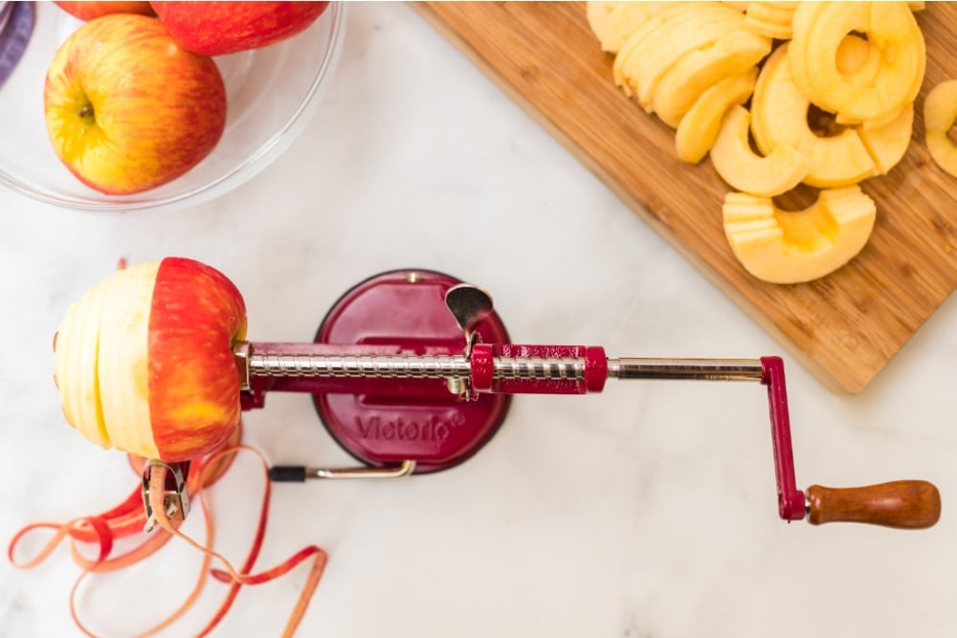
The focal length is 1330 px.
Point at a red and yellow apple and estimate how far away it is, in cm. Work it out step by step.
Location: (153, 361)
Edges: (119, 449), (191, 259)
Size in pixels = √((191 − 119)² + (449 − 259)²) = 203 px
Physical size ≈ 7.6 cm
Depth = focal length × physical size / size in pixels = 1330 × 7.6 / 203 = 49.8 cm
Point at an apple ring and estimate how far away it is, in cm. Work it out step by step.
Location: (797, 233)
Edges: (728, 241), (872, 226)
Size in pixels = √((872 − 728)² + (241 − 226)²) = 145 px
Physical size ≈ 6.4 cm
Depth = focal length × physical size / size in pixels = 1330 × 6.4 / 145 = 58.7 cm
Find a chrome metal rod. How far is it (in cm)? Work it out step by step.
Location: (500, 367)
Edges: (236, 360), (761, 371)
Size in pixels = √((761 − 236)² + (371 − 360)²) = 525 px
Physical size ≈ 20.1 cm
Depth = focal length × physical size / size in pixels = 1330 × 20.1 / 525 = 50.9 cm
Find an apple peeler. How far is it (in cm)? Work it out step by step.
Location: (465, 385)
Edges: (235, 350), (936, 488)
Size in pixels = √((936 − 235)² + (488 − 350)²) = 714 px
Physical size ≈ 30.2 cm
Depth = focal length × physical size / size in pixels = 1330 × 30.2 / 714 = 56.3 cm
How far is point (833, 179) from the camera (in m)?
0.587
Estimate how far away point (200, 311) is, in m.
0.507
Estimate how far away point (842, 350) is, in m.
0.602
